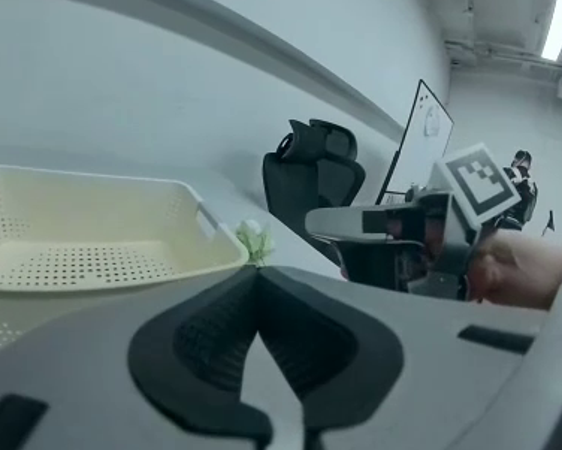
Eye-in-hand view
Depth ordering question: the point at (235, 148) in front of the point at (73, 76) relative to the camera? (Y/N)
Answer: N
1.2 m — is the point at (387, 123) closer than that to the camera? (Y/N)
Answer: N
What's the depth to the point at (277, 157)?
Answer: 0.84 m
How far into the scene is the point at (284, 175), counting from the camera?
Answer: 0.90 m
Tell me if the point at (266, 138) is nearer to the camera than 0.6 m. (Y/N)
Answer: N
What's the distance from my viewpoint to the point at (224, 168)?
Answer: 1.23 m
